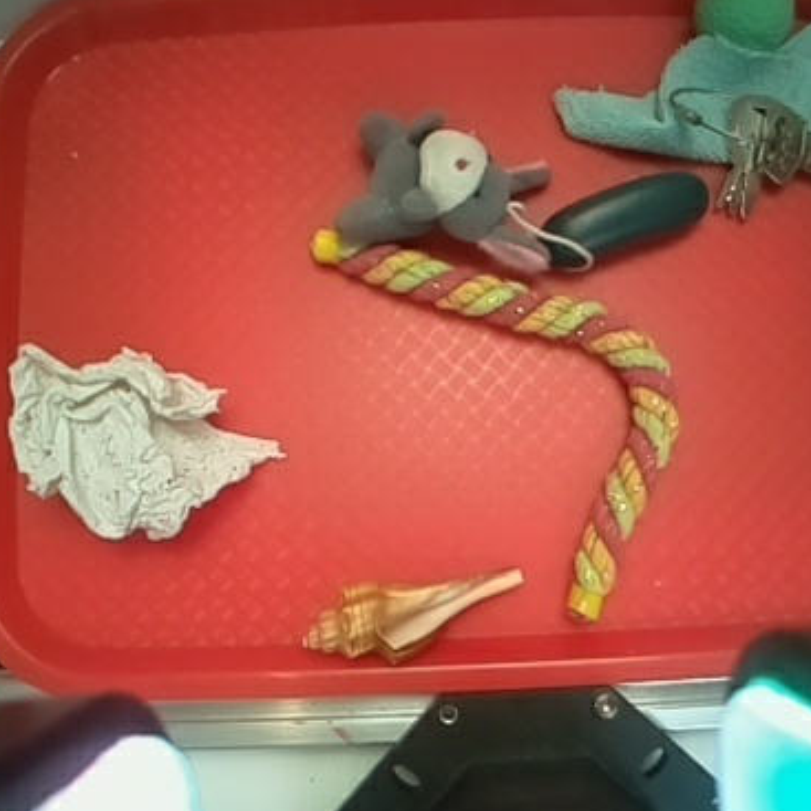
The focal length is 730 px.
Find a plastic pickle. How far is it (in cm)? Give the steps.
Position in the image: (624, 213)
Edge pixels: (550, 247), (707, 187)
Apparent size = √((707 - 550)² + (247 - 187)²) = 168 px
Real size ≈ 7.2 cm
Distance from the camera = focal length × real size / apparent size = 730 × 7.2 / 168 = 31.3 cm
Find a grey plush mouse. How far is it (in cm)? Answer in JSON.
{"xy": [438, 184], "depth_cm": 28.0}
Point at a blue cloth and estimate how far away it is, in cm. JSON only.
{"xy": [767, 87], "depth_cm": 30.3}
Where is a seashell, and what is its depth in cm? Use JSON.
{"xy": [409, 613], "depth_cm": 28.0}
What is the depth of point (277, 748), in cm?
29.8
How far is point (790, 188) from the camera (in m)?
0.31
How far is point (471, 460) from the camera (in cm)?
30.3
